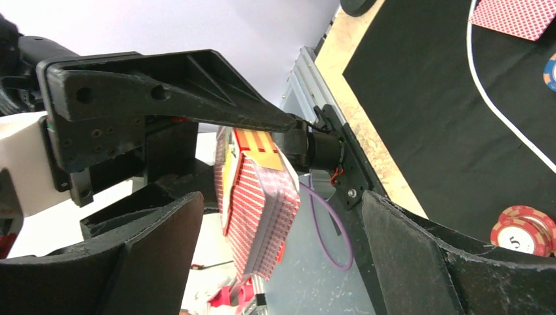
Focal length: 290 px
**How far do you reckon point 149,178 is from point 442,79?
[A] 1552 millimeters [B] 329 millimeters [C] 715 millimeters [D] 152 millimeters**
B

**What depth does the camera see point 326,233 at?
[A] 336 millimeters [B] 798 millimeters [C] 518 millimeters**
C

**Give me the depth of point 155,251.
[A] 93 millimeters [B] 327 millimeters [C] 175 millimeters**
A

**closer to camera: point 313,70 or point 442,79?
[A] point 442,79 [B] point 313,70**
A

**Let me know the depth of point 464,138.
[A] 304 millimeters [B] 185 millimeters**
A

